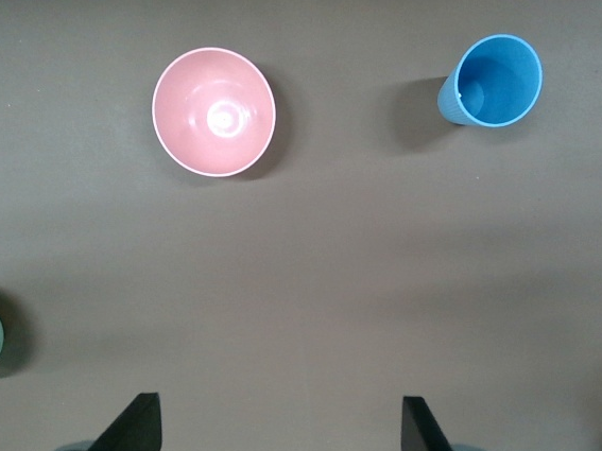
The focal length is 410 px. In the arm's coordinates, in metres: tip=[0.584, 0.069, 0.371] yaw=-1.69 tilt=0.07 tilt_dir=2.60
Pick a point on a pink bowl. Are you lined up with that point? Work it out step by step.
Pink bowl: at (215, 115)
Going straight down, the gripper lands at: (309, 250)
Gap right in the picture ≈ -0.109 m
Gap up in the picture ≈ 0.167 m
Picture right, in the arm's axes = (cos(yaw), sin(yaw)) = (cos(-1.69), sin(-1.69)) = (-0.119, -0.993)
Picture up, in the arm's axes = (-sin(yaw), cos(yaw)) = (0.993, -0.119)
Move = gap right × picture right + gap up × picture up = -0.109 × (-0.119, -0.993) + 0.167 × (0.993, -0.119) = (0.179, 0.088) m
Target = tip + move = (0.584, 0.069) + (0.179, 0.088) = (0.763, 0.157) m
Distance to move = √(0.179² + 0.088²) = 0.199 m
Lined up (within 0.02 m)? 0.199 ≥ 0.02, so no
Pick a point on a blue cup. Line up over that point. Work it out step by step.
Blue cup: at (493, 88)
Going straight down, the gripper lands at: (309, 250)
Gap right in the picture ≈ 0.213 m
Gap up in the picture ≈ 0.190 m
Picture right, in the arm's axes = (cos(yaw), sin(yaw)) = (cos(-1.69), sin(-1.69)) = (-0.119, -0.993)
Picture up, in the arm's axes = (-sin(yaw), cos(yaw)) = (0.993, -0.119)
Move = gap right × picture right + gap up × picture up = 0.213 × (-0.119, -0.993) + 0.190 × (0.993, -0.119) = (0.163, -0.234) m
Target = tip + move = (0.584, 0.069) + (0.163, -0.234) = (0.747, -0.165) m
Distance to move = √(0.163² + (-0.234)²) = 0.285 m
Lined up before the move (within 0.02 m)? 0.285 ≥ 0.02, so no
